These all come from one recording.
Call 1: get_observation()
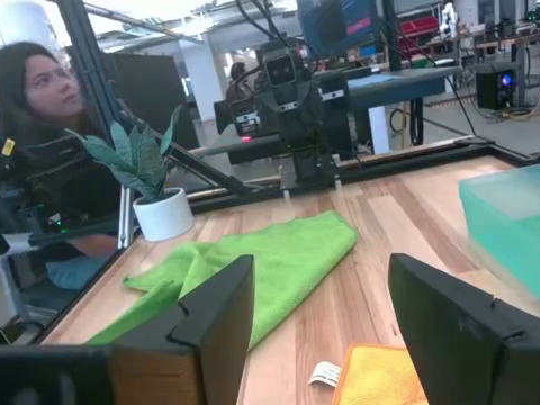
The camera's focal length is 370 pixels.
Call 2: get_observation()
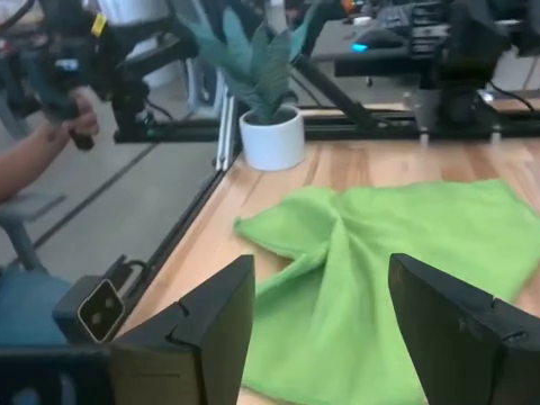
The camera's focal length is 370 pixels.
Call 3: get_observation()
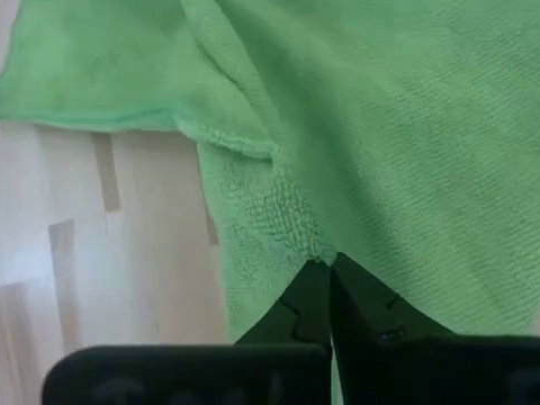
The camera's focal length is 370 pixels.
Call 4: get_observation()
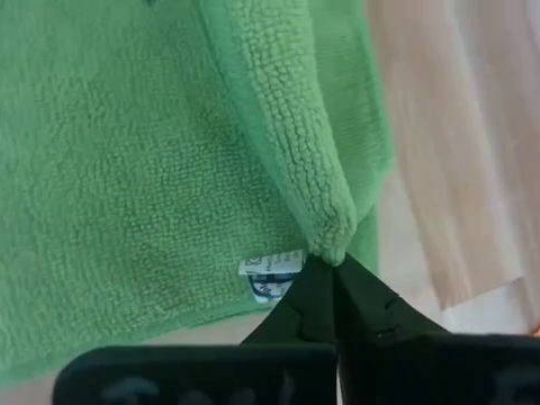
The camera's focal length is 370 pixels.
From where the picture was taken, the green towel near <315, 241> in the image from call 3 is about 12.7cm away.
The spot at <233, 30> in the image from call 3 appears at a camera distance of 15.8cm.
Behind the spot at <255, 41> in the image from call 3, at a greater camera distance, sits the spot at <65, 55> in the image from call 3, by 3.2cm.
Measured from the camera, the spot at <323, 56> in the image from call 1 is 122.3cm away.
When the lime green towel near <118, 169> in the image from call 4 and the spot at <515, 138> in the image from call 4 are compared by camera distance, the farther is the spot at <515, 138> in the image from call 4.
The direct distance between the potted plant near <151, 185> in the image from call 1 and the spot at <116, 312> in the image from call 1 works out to 26.0cm.
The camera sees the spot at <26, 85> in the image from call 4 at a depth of 12.7cm.
